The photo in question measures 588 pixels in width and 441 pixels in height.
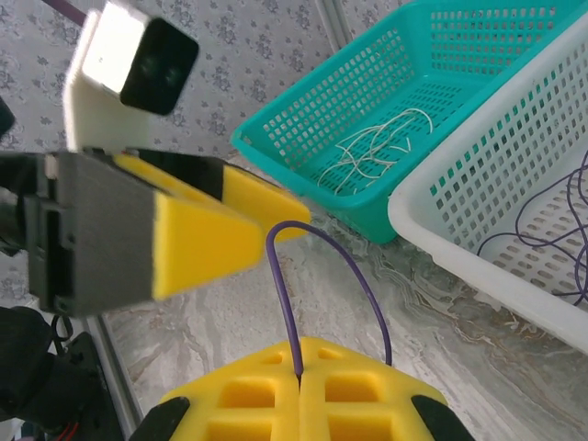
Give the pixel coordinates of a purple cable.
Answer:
[287, 303]

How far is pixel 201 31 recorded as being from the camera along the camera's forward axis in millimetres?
645

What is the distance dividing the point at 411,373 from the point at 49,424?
0.360 metres

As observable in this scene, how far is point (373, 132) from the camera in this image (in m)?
0.513

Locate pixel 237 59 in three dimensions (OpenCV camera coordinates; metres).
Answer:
(-0.114, -0.318, 0.702)

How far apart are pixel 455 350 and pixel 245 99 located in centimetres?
62.5

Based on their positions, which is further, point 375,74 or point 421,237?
point 375,74

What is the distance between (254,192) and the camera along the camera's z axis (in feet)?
0.684

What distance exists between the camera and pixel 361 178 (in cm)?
45.6

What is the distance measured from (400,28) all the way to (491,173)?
326 mm

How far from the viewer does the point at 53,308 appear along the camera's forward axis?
134 mm

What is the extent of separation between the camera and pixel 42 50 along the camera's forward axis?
52.3 centimetres

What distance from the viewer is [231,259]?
0.124 metres

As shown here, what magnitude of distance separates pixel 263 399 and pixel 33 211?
0.123 metres

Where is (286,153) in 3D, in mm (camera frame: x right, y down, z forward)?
(-13, -93, 497)

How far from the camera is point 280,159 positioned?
0.496 m

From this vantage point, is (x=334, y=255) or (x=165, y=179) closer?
(x=165, y=179)

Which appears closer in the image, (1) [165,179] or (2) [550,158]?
(1) [165,179]
